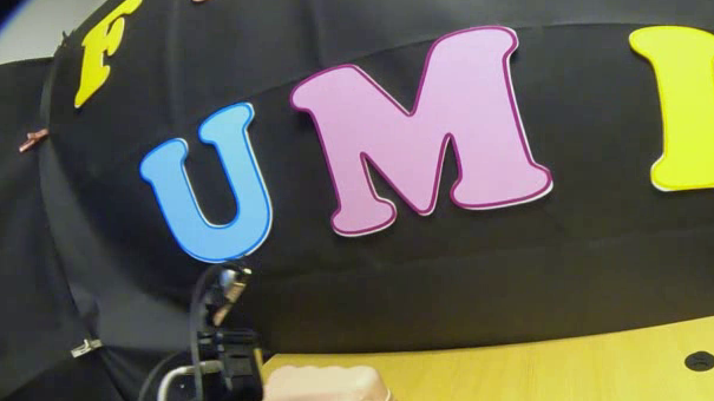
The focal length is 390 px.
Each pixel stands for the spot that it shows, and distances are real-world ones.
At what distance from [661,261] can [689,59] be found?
15.37 inches

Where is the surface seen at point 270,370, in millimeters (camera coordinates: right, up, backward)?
(-245, -463, -859)

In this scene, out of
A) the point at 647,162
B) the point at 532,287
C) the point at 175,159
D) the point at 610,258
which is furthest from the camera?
the point at 175,159

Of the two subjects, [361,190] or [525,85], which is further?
[361,190]

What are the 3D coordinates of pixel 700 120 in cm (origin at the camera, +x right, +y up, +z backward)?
(48.8, 17.7, -39.0)

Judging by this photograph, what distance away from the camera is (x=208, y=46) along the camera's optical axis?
2.187 ft

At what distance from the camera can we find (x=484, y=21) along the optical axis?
1.602 ft

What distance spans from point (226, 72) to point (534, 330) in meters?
0.801

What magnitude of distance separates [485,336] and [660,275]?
35.4cm

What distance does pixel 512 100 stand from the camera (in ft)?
1.630

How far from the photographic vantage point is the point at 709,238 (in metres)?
0.417

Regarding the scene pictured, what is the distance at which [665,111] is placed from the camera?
413 mm

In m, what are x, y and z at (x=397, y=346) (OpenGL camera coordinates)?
(0.074, -0.342, -0.734)

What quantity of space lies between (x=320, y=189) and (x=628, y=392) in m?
0.624

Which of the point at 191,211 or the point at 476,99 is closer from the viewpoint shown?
the point at 476,99

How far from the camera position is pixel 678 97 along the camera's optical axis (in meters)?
0.398

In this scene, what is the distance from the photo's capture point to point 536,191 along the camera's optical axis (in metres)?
0.516

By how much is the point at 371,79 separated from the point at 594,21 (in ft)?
1.142

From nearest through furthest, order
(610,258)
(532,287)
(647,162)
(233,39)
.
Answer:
(647,162), (610,258), (532,287), (233,39)

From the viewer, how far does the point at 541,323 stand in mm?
583

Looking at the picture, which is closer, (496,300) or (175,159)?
(496,300)

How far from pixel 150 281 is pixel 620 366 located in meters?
1.079

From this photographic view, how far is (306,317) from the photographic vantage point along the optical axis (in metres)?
0.781
